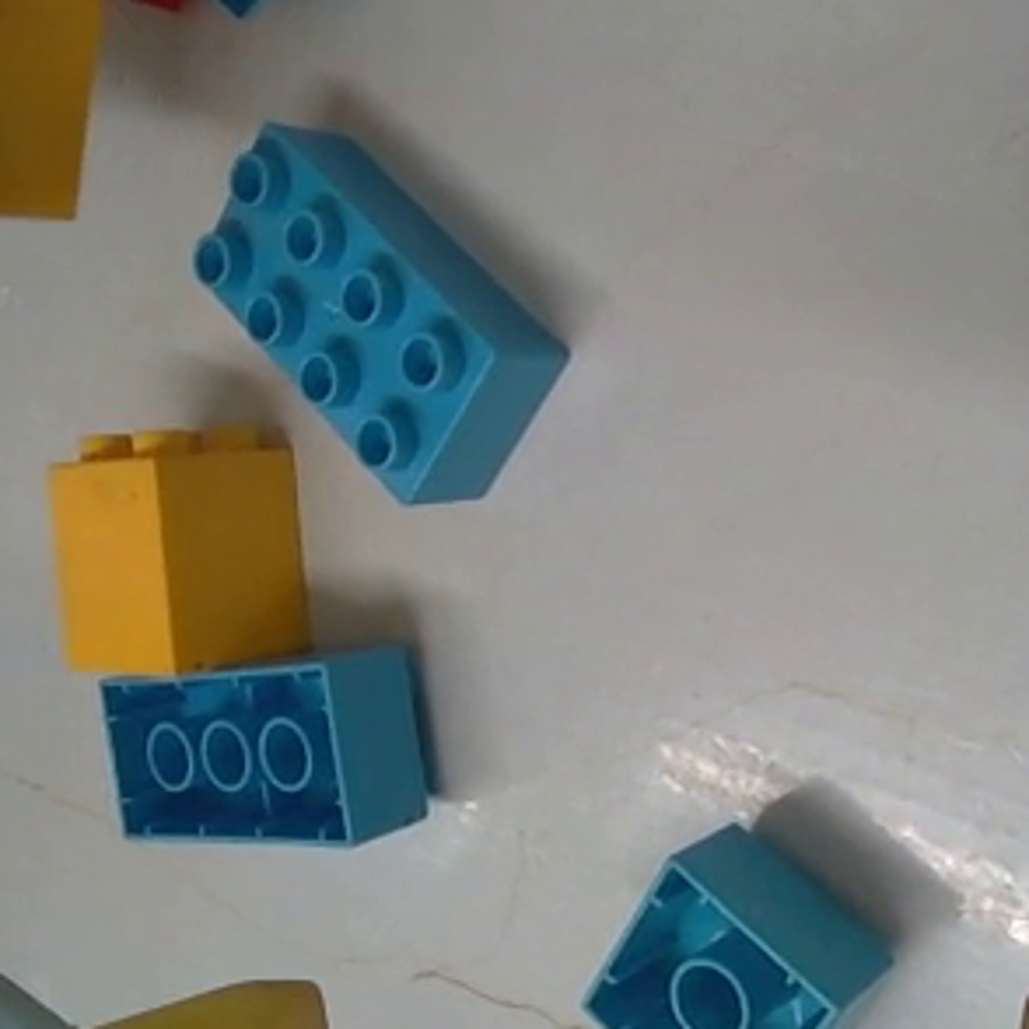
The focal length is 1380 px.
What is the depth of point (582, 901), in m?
0.233
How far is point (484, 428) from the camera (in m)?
0.219
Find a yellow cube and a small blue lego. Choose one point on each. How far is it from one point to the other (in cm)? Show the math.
Yellow cube: pixel (180, 551), depth ≈ 23.8 cm
Small blue lego: pixel (740, 992), depth ≈ 19.1 cm
Gap in the image plane ≈ 11.2 cm
Depth gap = 23.8 - 19.1 = 4.7 cm
Total distance = √(gap in the image plane² + depth gap²) = √(11.2² + 4.7²) = 12.1 cm
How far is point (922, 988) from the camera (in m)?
0.200
